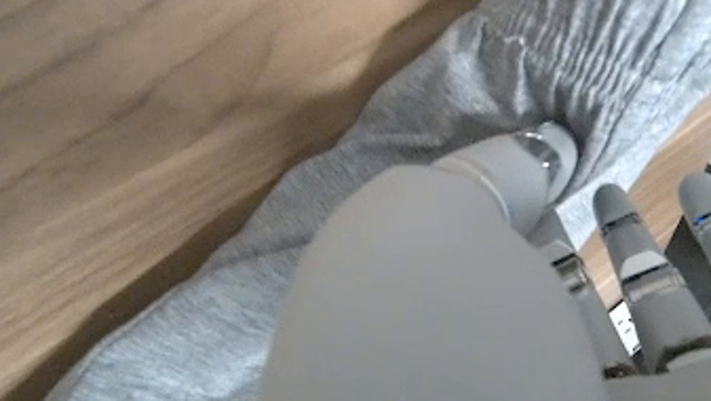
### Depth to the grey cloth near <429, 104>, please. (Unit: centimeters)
Estimated at 14 centimeters.

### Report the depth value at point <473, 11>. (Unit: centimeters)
The camera is 14 centimeters from point <473, 11>.

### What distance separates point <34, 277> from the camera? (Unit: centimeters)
14 centimeters.

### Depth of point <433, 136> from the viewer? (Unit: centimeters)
Depth: 14 centimeters.

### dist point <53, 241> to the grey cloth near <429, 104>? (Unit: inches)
It comes to 4 inches.

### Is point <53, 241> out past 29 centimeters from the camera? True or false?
False.

